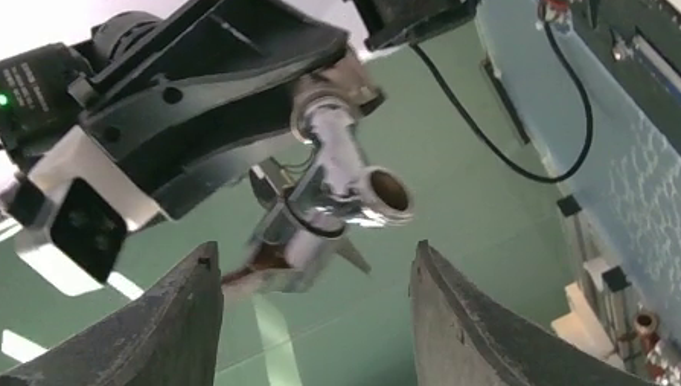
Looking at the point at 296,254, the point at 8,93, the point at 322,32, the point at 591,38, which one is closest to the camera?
the point at 296,254

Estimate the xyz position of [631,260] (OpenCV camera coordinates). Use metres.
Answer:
(0.327, 0.075, 0.748)

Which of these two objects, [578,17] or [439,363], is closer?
[439,363]

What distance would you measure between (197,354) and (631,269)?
29.60 inches

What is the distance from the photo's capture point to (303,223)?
0.717 feet

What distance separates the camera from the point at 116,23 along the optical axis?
37.8 centimetres

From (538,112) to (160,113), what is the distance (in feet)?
2.20

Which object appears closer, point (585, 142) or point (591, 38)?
point (591, 38)

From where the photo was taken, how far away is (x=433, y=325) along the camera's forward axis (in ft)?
0.38

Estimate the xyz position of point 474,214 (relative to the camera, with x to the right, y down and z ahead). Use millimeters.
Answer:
(379, 60, 1885)

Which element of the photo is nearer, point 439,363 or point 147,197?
point 439,363

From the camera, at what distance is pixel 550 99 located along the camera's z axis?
764mm

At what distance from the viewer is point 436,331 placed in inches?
4.49

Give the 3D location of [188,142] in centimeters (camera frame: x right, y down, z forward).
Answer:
(-7.3, -2.4, 31.1)

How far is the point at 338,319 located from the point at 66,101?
5.692ft

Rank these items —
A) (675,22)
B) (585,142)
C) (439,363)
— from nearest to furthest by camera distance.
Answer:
(439,363) < (675,22) < (585,142)

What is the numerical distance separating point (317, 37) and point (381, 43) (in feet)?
0.87

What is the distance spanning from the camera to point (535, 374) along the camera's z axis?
0.08 meters

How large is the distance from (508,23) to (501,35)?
81 mm

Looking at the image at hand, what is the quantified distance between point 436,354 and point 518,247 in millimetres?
2006

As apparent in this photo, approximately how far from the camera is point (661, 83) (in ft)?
1.40

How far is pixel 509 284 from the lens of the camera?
7.086 ft

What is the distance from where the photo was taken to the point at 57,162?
0.987 feet
